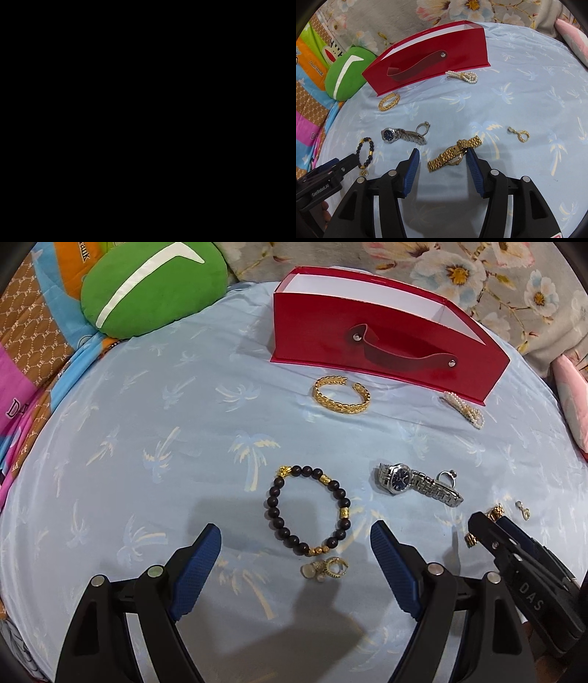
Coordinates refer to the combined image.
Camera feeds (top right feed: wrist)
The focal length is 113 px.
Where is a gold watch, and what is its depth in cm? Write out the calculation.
Pixel: (454, 154)
Opposite edges: (430, 172), (479, 137)
Size in pixels = sqrt((479 - 430)**2 + (172 - 137)**2) = 60 px
Physical size ~ 7.1 cm
Depth = focal length * physical size / size in pixels = 113 * 7.1 / 60 = 13.4 cm
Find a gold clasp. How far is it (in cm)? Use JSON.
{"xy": [519, 134], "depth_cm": 11.4}
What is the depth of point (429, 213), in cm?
9.4
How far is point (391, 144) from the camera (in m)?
0.168
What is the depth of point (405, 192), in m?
0.066
